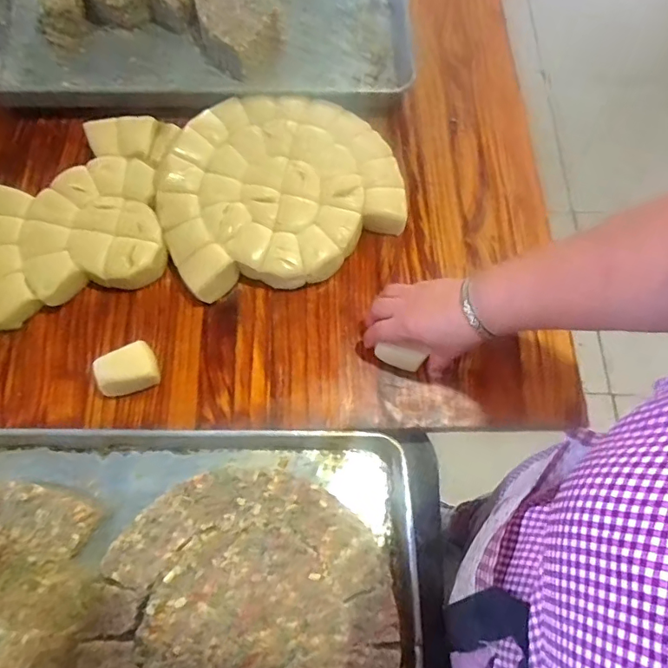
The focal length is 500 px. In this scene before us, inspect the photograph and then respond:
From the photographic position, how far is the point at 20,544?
0.498 m

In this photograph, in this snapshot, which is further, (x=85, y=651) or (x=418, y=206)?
(x=418, y=206)

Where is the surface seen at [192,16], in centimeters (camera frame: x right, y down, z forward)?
(-21.4, -47.9, 75.4)

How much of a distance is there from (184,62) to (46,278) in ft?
1.349

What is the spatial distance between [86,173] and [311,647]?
1.959 ft

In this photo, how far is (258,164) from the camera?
640 mm

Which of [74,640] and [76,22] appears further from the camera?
[76,22]

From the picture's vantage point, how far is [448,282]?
54.3cm

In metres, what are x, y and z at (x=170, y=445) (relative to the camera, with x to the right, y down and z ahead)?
(-0.187, 0.128, 0.571)

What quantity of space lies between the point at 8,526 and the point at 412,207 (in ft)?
1.939

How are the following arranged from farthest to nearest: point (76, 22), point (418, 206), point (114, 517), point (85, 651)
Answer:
point (76, 22) > point (418, 206) > point (114, 517) > point (85, 651)

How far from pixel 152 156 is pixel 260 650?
1.934 ft

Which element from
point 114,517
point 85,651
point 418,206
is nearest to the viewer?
point 85,651

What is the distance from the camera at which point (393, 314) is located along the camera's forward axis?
0.545 meters

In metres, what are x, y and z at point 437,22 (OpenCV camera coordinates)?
(0.168, -0.504, 0.808)

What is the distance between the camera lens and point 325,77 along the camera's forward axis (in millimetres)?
763

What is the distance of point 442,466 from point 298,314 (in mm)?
766

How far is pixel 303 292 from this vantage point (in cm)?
62.9

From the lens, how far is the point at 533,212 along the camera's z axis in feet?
2.269

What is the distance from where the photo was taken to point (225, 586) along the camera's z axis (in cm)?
49.4

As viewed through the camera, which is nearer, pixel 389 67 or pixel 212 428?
pixel 212 428

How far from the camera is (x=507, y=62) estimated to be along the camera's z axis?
0.808 meters

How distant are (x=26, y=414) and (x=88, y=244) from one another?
0.206 meters
